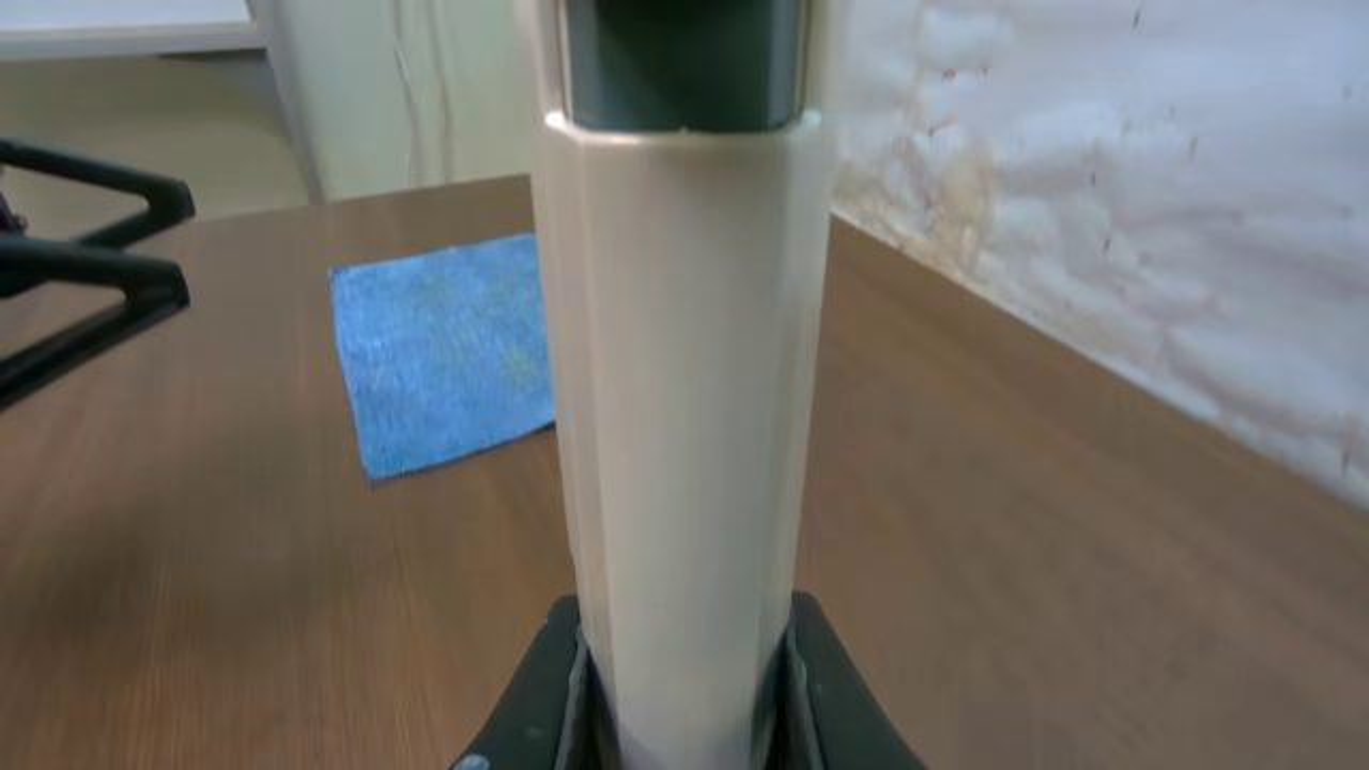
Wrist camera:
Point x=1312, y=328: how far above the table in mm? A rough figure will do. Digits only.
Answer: 80
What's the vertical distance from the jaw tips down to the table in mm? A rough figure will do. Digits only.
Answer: 194
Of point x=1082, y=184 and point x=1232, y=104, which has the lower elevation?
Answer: point x=1082, y=184
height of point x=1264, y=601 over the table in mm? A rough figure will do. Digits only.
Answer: 0
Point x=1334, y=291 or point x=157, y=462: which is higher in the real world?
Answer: point x=1334, y=291
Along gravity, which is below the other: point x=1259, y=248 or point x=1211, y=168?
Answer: point x=1259, y=248
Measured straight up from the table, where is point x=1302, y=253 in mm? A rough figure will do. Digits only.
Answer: 115
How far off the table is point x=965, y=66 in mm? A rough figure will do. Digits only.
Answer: 166
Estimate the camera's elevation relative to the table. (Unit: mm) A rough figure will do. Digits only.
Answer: 276
